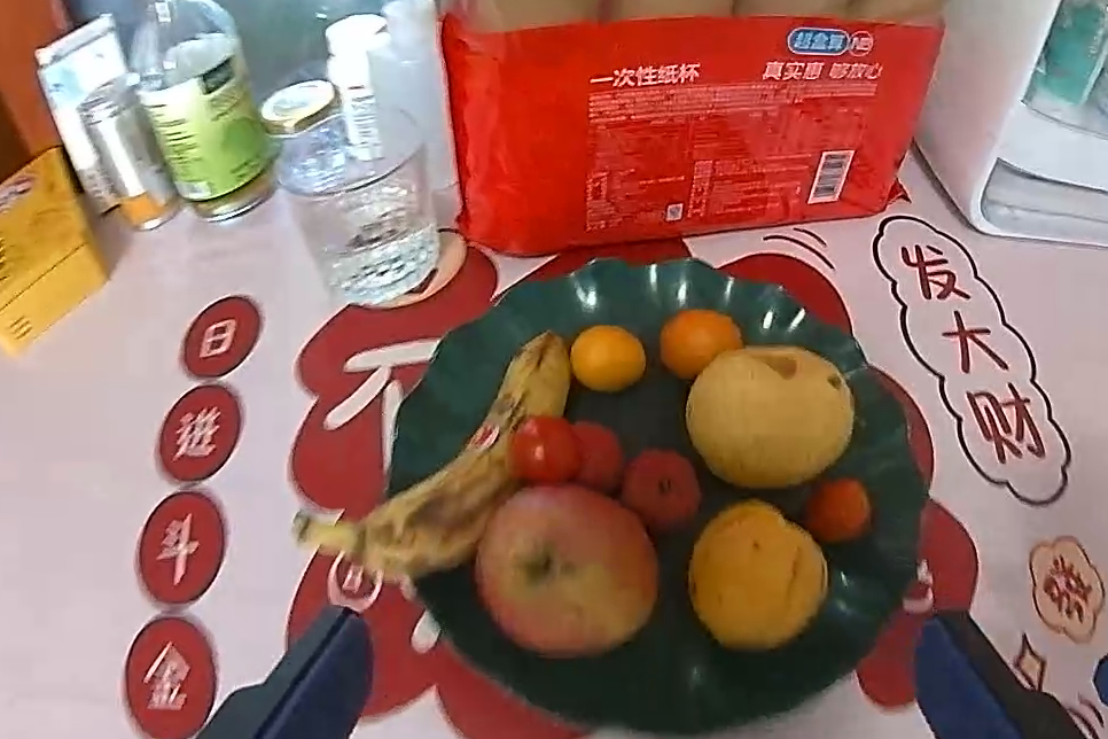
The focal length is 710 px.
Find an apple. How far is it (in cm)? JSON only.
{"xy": [566, 565], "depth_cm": 23.9}
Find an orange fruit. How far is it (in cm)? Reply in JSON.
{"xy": [693, 336], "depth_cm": 32.7}
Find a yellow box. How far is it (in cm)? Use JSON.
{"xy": [37, 285], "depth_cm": 33.9}
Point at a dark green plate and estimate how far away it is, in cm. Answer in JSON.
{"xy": [668, 678], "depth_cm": 26.4}
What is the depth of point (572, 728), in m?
0.26
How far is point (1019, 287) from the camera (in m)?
0.42
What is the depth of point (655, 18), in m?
0.29
